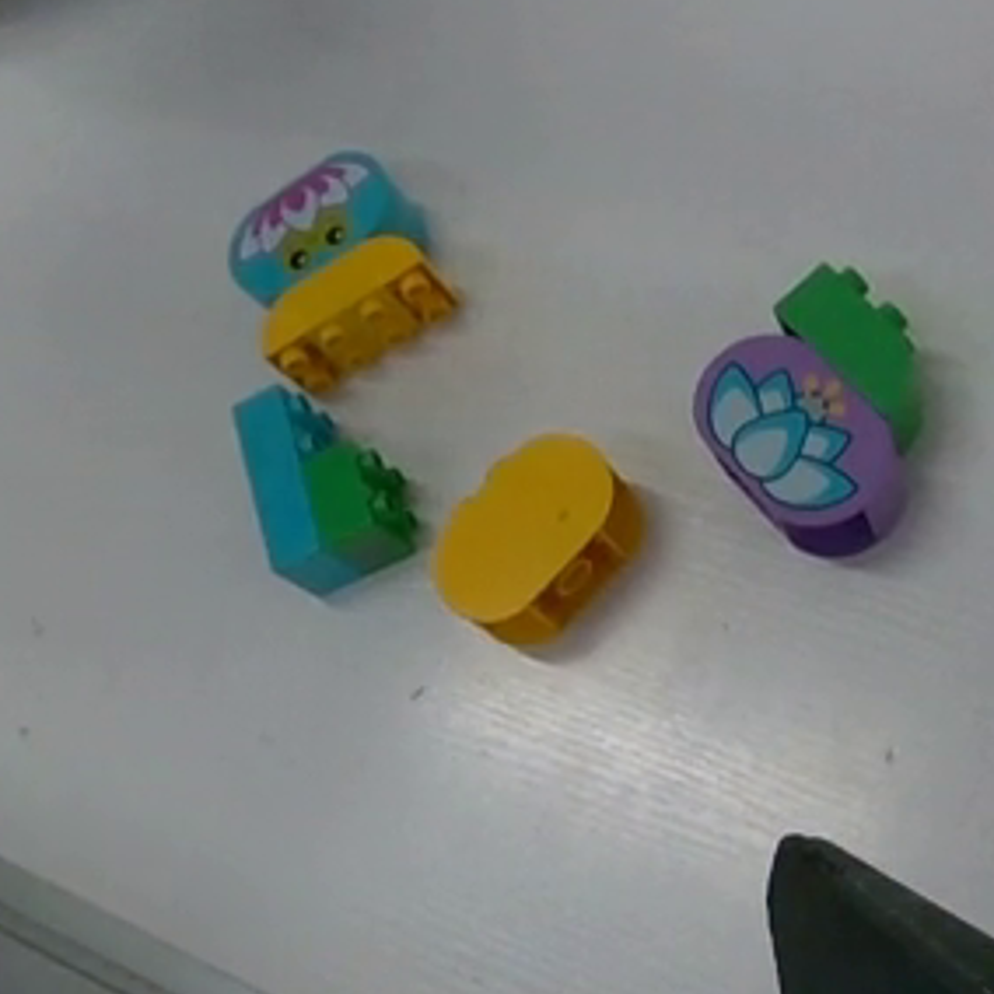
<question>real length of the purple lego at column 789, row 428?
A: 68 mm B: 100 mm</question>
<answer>A: 68 mm</answer>
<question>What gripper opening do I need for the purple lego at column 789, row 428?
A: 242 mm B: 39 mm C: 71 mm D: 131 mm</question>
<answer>B: 39 mm</answer>
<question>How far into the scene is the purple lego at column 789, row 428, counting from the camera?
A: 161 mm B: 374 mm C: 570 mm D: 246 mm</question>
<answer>B: 374 mm</answer>
